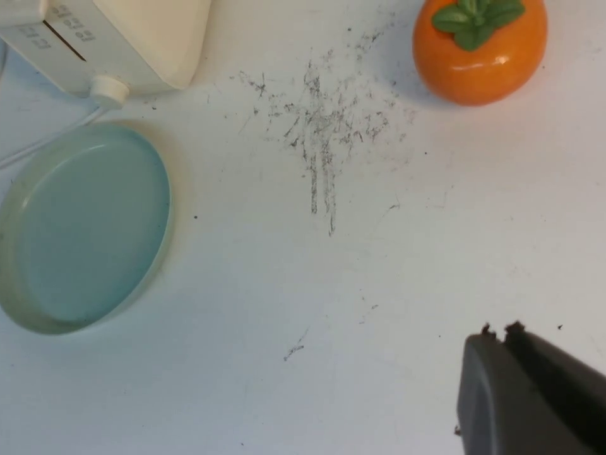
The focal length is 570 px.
The spot at pixel (84, 96) and the spot at pixel (382, 97): which of them is farther from the lens?

spot at pixel (84, 96)

Depth estimate for the spot at pixel (329, 99), please. (in centimeters) Leave out the unit.

45.1

Checking: how far is the spot at pixel (329, 99) from the spot at pixel (84, 96) (centimeters)? Leave out the unit.

22.7

In this picture, how far from the camera is the spot at pixel (598, 27) (centimeters)? Leave out the unit.

39.1

If I'm looking through this camera, how far away is the spot at pixel (104, 293) (centimeters)? Leave out the unit.

46.1

